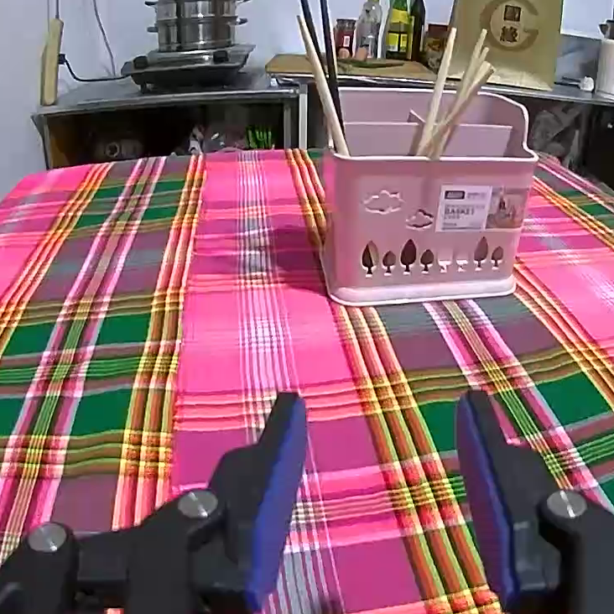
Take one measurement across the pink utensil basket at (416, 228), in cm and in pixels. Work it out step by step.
True span ~ 14.3 cm
Edge pixels: (326, 195), (528, 199)
Apparent span = sqrt((528 - 326)**2 + (199 - 195)**2) = 202 px
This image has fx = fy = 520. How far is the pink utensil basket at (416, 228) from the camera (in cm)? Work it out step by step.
Depth = focal length * true span / apparent span = 520 * 14.3 / 202 = 36.8 cm
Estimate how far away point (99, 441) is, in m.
0.238
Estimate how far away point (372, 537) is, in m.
0.208
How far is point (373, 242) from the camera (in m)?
0.355
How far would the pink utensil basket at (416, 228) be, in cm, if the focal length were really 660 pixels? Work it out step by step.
Depth = focal length * true span / apparent span = 660 * 14.3 / 202 = 46.7 cm
